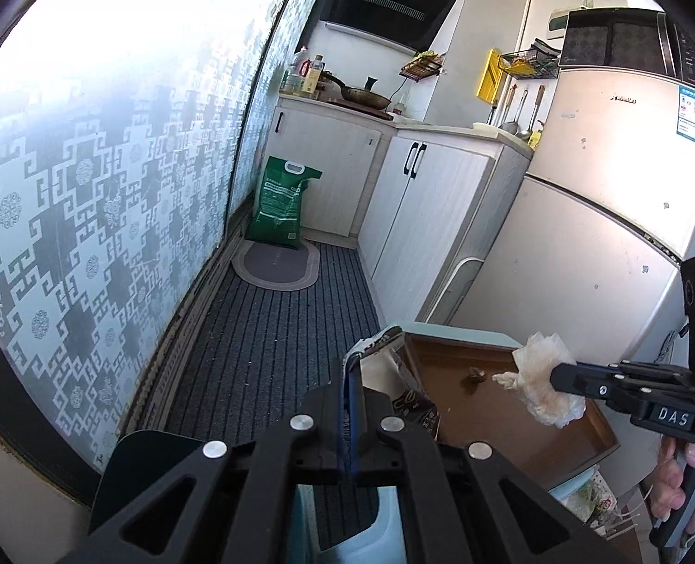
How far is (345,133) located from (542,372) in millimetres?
1356

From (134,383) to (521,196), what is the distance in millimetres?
849

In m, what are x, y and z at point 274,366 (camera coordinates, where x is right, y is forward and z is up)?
(-0.200, 0.740, -0.230)

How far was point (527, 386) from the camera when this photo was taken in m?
0.144

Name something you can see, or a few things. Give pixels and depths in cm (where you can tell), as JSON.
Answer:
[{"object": "dark tissue pack", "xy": [397, 382], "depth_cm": 13.4}, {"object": "brown tray", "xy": [524, 404]}, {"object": "crumpled tissue", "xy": [544, 382], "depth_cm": 14.0}]

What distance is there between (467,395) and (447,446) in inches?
7.33

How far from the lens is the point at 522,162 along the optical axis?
52.2 cm

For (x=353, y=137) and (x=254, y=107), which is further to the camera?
(x=353, y=137)

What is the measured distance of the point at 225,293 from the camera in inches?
36.77

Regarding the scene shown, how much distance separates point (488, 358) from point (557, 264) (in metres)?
0.266

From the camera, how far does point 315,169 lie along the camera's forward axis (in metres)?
1.326

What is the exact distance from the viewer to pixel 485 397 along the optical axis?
0.753 ft

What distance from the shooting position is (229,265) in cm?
108.3

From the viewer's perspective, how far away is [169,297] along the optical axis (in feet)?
1.763

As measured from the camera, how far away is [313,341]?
87.1 cm

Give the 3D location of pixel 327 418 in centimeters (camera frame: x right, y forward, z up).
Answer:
(-0.6, 8.2, -4.3)

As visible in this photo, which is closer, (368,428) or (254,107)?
(368,428)

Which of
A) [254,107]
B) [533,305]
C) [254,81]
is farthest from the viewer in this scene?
[254,107]
